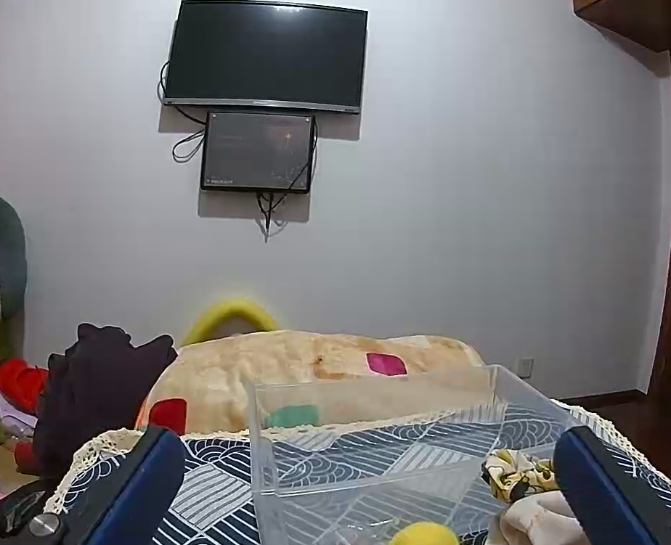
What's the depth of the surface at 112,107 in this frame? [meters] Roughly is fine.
1.5
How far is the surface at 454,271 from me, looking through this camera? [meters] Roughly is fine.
1.8
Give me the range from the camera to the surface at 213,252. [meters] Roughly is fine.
1.6
